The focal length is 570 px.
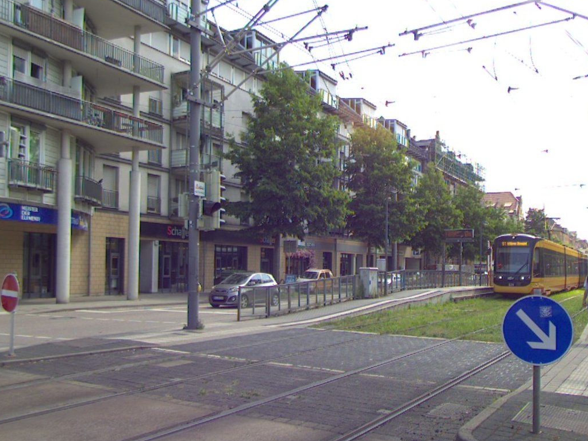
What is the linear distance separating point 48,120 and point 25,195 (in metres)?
2.94

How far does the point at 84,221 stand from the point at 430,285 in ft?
58.7

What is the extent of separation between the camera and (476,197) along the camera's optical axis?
2893 inches

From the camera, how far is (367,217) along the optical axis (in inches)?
1936

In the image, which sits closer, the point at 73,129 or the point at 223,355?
the point at 223,355

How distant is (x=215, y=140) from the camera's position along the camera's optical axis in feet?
126

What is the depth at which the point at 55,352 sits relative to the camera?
374 inches

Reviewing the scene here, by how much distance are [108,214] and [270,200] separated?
347 inches

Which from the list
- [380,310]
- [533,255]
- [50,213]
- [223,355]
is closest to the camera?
[223,355]

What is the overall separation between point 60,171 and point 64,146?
109cm

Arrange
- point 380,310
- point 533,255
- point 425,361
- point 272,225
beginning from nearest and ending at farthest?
point 425,361
point 380,310
point 533,255
point 272,225

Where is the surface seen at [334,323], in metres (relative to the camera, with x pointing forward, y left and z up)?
(14.80, -1.08, -2.63)

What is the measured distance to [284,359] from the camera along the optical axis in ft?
30.9

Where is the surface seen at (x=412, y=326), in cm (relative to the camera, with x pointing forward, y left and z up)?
(1402, -300, -258)

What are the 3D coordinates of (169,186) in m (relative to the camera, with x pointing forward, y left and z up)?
(34.47, 7.42, 1.93)

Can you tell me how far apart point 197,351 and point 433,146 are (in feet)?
222

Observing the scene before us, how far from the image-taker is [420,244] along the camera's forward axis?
2555 inches

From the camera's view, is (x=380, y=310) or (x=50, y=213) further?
(x=50, y=213)

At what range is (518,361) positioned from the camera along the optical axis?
4910 millimetres

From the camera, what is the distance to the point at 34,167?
21.9 m

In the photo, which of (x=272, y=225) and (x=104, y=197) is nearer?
(x=104, y=197)

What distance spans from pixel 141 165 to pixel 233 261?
1035 centimetres

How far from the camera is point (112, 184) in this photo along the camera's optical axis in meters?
31.0
